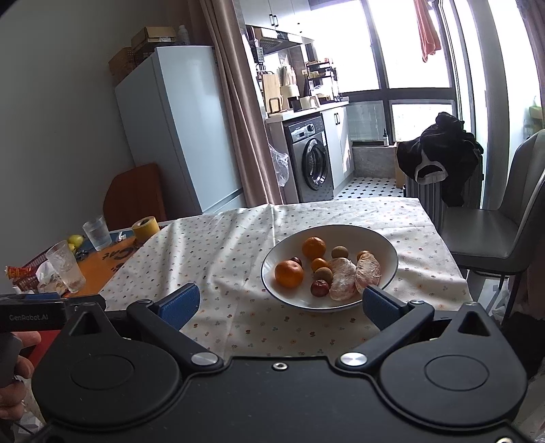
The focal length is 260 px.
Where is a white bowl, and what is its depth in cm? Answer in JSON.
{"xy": [356, 239], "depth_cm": 42.5}
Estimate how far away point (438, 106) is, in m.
2.08
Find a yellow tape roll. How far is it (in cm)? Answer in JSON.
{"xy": [144, 228], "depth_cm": 66.1}
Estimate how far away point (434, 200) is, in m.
1.13
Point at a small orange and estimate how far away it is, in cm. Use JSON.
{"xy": [288, 273], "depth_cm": 36.7}
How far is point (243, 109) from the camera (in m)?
1.29
